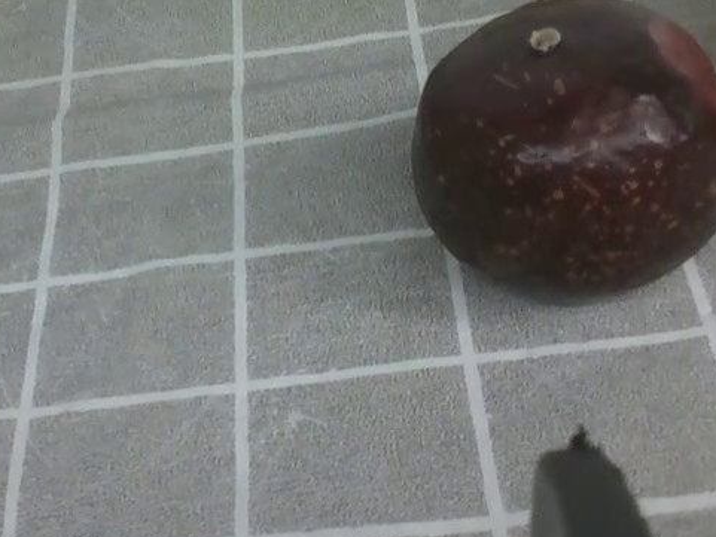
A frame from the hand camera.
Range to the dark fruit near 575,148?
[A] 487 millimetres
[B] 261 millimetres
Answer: B
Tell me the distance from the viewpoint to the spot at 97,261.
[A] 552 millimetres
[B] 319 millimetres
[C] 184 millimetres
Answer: B
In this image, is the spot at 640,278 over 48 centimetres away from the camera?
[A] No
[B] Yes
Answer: A
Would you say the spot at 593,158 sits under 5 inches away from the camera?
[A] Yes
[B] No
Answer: B
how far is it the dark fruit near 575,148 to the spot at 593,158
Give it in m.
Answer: 0.004 metres
